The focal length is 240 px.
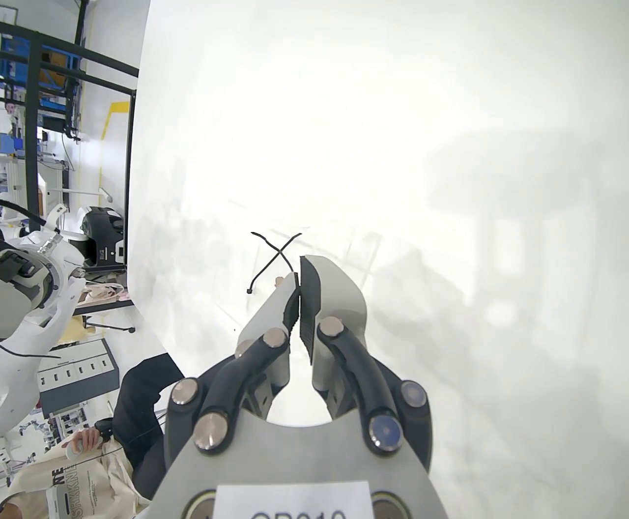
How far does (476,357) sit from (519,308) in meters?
0.04

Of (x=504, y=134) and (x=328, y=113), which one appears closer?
(x=504, y=134)

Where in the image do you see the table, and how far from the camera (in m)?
(344, 123), 0.167 m

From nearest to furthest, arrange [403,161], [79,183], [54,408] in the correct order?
[403,161]
[54,408]
[79,183]

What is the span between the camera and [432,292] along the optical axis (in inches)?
5.58

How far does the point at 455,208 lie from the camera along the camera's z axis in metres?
0.13

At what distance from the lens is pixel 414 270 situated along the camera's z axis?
14.7 centimetres

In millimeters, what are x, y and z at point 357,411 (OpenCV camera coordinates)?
(14, 40, 65)

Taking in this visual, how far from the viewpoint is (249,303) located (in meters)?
0.25

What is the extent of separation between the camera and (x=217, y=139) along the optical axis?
0.851ft

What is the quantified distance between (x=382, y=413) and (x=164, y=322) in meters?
0.42

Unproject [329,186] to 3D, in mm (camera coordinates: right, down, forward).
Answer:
(18, -62, 180)

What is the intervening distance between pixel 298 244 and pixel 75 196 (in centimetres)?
435.1

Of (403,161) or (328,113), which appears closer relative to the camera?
(403,161)

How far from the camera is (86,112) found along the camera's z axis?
9.158 feet

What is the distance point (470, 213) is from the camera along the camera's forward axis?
12.5 centimetres

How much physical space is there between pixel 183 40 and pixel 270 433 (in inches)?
17.68

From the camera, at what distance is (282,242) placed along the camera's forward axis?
216 millimetres
